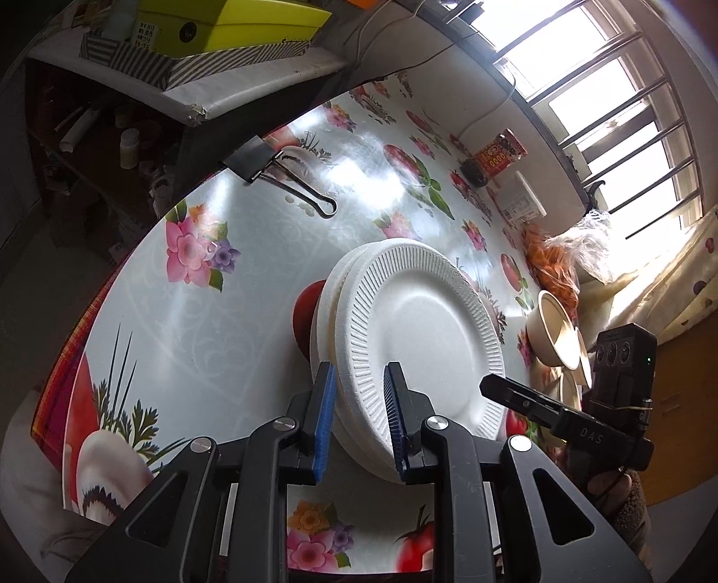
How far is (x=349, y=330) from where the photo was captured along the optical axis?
0.138 m

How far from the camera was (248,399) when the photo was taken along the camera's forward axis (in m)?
0.125

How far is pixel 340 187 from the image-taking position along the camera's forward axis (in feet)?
0.754

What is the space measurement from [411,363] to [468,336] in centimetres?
7.9

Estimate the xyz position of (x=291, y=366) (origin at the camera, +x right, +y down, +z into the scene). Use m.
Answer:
(-0.036, 0.036, 0.146)

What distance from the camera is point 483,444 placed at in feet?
0.237

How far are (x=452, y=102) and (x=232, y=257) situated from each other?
64.1 centimetres

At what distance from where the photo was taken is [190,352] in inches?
4.45

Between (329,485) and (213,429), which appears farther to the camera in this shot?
(329,485)

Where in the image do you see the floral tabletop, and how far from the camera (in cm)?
(251, 211), 16.7 cm

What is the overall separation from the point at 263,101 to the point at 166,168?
0.256 metres

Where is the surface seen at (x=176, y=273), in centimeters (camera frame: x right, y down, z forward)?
(-8.8, -1.4, 11.3)

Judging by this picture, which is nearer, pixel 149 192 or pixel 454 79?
pixel 149 192

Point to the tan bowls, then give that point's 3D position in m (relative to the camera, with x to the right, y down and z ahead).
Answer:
[557,332], at (0.340, 0.053, 0.379)

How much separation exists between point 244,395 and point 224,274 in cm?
6.6

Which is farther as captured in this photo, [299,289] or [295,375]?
[299,289]

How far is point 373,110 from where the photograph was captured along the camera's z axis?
0.358 meters

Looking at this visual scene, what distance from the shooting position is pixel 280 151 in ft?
0.665

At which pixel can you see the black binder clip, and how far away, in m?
(251, 162), 0.182 m

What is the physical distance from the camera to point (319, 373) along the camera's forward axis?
4.47 inches
